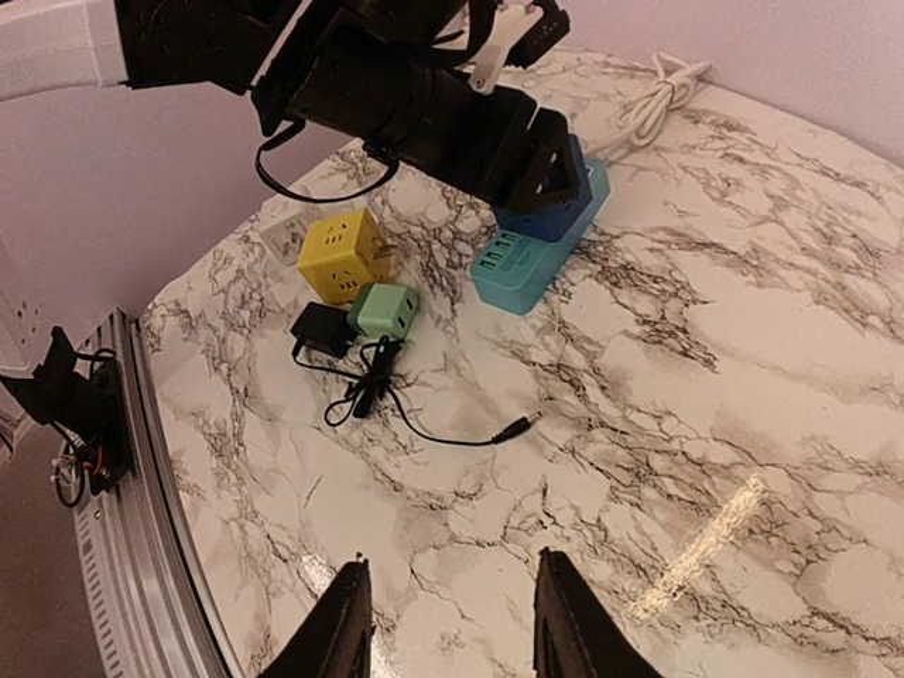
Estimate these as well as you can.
(1) From the camera's view, the space between the blue cube socket at <516, 269> and the yellow cube socket at <343, 257> lies on which side of the yellow cube socket at <343, 257>, left or right?
Solution: right
(2) Measuring horizontal pixel position from the image's left edge, is the blue cube socket at <516, 269> farther from that edge than the black adapter plug at <321, 328>?
Solution: yes
